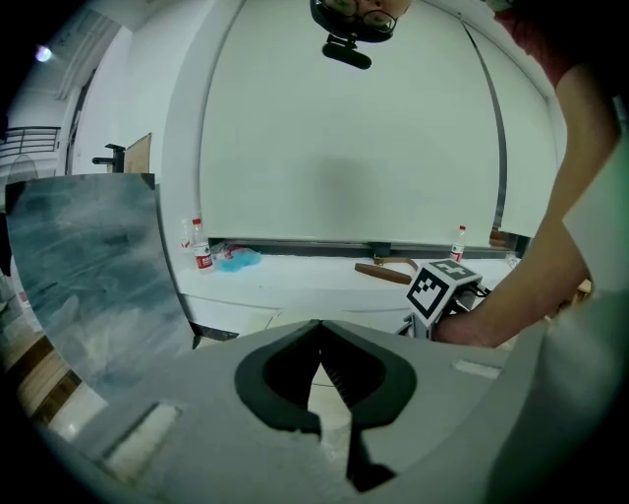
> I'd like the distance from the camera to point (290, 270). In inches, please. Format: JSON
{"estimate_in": 24.4}
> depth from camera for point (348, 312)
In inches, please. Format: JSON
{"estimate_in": 20.2}
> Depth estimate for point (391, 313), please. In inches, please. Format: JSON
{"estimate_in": 20.2}
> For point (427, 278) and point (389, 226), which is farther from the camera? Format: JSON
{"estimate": "point (389, 226)"}
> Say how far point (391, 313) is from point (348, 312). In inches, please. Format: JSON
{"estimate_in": 6.9}
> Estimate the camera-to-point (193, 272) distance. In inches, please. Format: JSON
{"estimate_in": 20.8}
